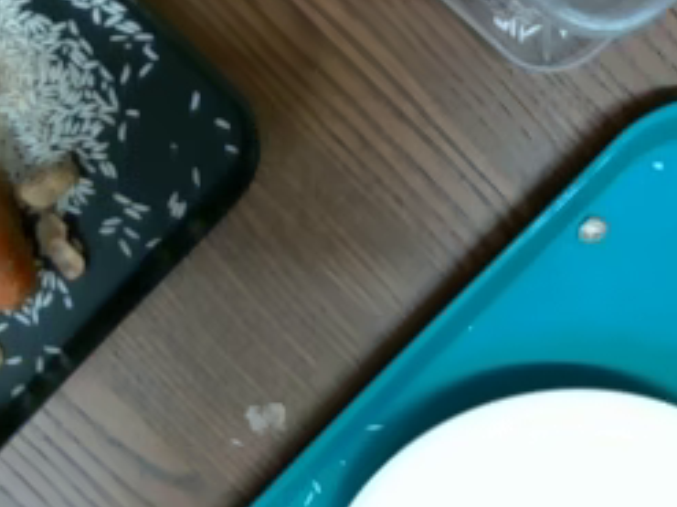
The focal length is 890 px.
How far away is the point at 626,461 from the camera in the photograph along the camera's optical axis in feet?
1.07

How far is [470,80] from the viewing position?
312 millimetres

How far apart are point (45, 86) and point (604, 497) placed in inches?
9.87

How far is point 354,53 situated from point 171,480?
0.17 m

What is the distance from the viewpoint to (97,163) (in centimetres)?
31.6

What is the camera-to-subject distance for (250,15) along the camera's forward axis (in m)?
0.31

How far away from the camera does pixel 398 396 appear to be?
0.33 meters

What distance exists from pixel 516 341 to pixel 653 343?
0.05 m

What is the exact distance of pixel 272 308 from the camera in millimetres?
329

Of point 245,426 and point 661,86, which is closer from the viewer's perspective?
point 661,86

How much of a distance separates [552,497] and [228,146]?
0.17m

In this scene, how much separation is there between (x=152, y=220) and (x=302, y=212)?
0.06 metres

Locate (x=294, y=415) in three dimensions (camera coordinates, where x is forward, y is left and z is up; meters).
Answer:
(0.336, 0.017, -0.061)

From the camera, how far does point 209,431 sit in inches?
13.32

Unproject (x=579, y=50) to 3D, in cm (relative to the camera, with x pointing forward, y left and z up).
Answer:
(30.7, -8.3, 7.0)

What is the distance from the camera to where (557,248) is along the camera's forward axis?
319mm

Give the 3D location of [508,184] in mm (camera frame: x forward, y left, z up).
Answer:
(318, -60, 24)

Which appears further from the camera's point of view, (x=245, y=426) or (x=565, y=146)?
(x=245, y=426)

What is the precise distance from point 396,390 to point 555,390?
2.22 inches

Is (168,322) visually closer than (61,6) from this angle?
No

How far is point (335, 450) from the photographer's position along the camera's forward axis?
13.06 inches
